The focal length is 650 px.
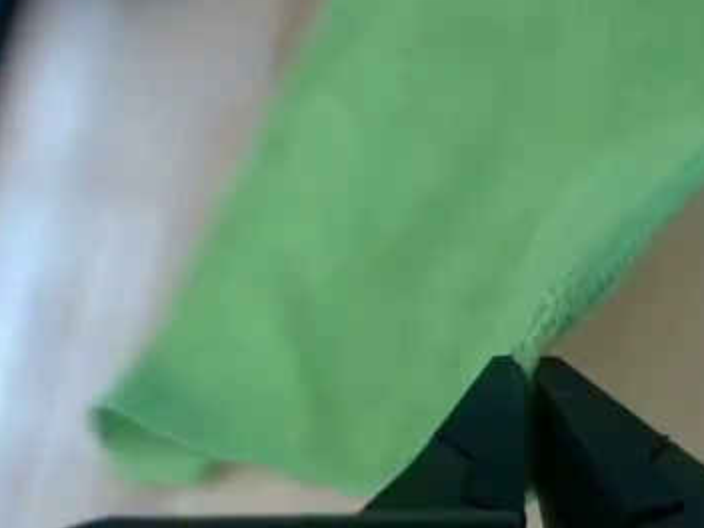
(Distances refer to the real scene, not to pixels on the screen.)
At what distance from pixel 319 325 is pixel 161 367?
89 millimetres

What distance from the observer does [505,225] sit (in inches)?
9.72

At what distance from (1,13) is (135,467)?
0.363 metres

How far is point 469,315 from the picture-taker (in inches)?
9.60

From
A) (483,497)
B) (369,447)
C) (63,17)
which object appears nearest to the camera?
(483,497)

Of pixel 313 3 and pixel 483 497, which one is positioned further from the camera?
pixel 313 3

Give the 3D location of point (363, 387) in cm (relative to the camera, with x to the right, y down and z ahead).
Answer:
(0.5, 5.0, 26.2)

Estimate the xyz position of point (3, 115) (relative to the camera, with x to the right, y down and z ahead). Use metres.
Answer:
(-0.227, -0.098, 0.476)

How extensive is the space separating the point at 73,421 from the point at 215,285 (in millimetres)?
102

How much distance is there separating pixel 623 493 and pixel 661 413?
0.533 feet

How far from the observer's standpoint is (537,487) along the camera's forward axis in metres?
0.089

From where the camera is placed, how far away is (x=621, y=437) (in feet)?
0.230

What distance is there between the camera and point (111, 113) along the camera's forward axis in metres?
0.413

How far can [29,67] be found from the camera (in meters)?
0.479

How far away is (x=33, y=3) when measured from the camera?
0.504 meters

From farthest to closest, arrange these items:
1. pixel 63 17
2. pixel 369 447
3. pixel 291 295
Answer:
pixel 63 17
pixel 291 295
pixel 369 447

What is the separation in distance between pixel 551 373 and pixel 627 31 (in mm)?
196

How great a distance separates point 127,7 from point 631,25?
1.068 feet

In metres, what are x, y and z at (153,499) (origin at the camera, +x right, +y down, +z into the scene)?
(-0.087, 0.105, 0.303)

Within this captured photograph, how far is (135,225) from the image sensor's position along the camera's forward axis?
369 mm

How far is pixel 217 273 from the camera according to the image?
0.327 m

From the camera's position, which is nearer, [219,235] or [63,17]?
[219,235]

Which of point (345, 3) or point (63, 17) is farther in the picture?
point (63, 17)
